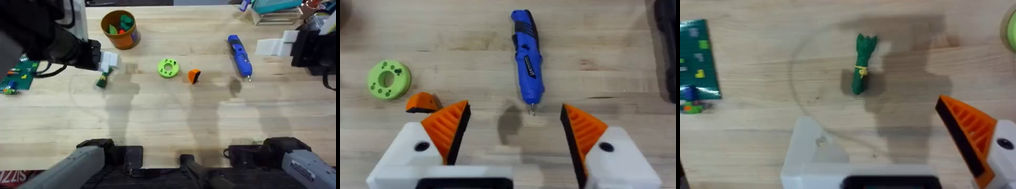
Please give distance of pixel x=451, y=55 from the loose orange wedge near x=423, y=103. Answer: ~0.133 meters
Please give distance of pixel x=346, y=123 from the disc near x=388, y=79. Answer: ~0.136 meters
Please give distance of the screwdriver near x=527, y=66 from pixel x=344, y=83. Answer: ~0.432 meters
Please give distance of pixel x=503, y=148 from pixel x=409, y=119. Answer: ~0.222 meters
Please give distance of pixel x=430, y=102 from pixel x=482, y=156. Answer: ~0.155 meters
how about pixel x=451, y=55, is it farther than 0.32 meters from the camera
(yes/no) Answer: Yes
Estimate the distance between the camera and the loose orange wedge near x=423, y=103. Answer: ~0.368 meters
